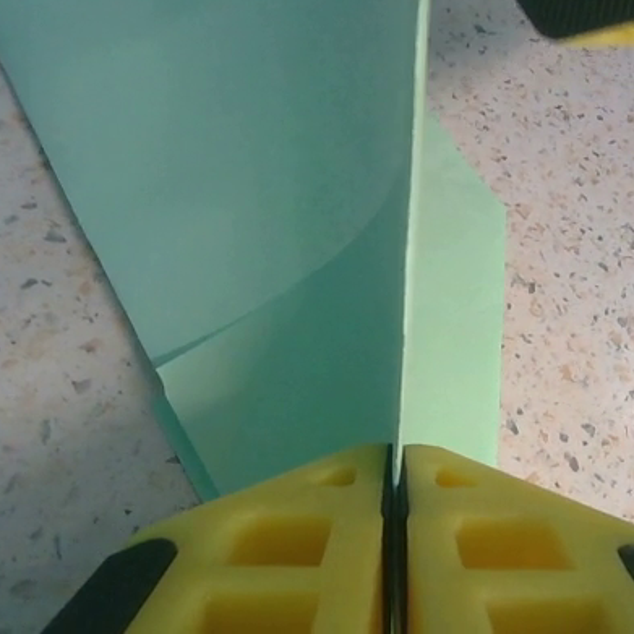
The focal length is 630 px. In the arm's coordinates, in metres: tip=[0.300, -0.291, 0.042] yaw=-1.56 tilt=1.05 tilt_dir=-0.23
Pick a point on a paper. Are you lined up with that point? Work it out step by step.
Paper: at (209, 51)
Going straight down, the gripper lands at: (332, 504)
Gap right in the image ≈ -0.038 m
Gap up in the image ≈ 0.100 m
Image right, in the arm's axes = (cos(yaw), sin(yaw)) = (cos(-1.56), sin(-1.56)) = (0.011, -1.000)
Image up, in the arm's axes = (-sin(yaw), cos(yaw)) = (1.000, 0.011)
Move = gap right × image right + gap up × image up = -0.038 × (0.011, -1.000) + 0.100 × (1.000, 0.011) = (0.100, 0.039) m
New position = tip + move = (0.300, -0.291) + (0.100, 0.039) = (0.400, -0.252) m
Length of the move = √(0.100² + 0.039²) = 0.107 m
Lined up (within 0.02 m)? 0.107 ≥ 0.02, so no
